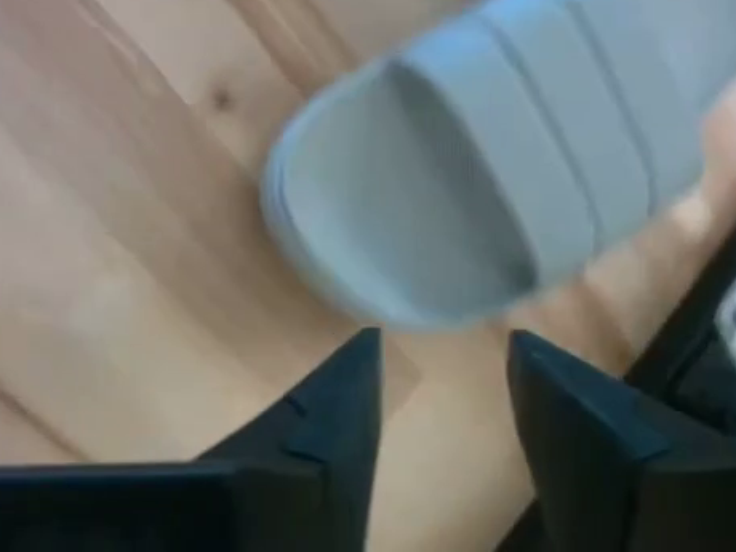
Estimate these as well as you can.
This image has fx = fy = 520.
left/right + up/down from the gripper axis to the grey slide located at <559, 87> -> It's 3.7 centimeters to the right and 5.0 centimeters up.
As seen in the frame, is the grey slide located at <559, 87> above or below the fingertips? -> The grey slide located at <559, 87> appears above the fingertips in the frame.
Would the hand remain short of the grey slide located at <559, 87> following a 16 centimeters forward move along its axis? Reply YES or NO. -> NO.
